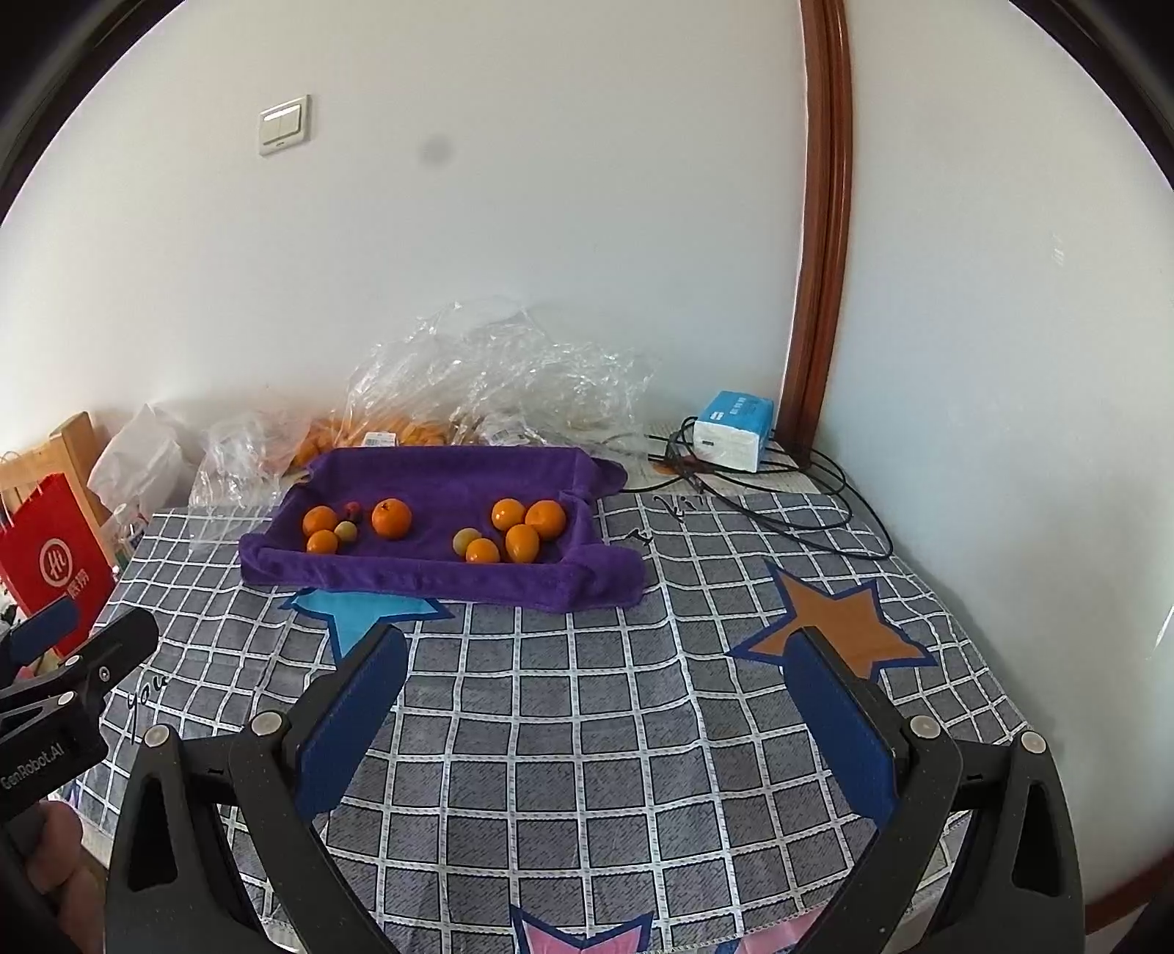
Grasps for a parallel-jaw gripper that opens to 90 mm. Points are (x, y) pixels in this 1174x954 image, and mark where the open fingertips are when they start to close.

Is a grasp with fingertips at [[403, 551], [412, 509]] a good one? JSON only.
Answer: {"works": true}

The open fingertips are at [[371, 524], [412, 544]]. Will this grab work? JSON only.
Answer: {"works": true}

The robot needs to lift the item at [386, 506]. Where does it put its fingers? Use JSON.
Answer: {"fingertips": [[371, 531], [419, 530]]}

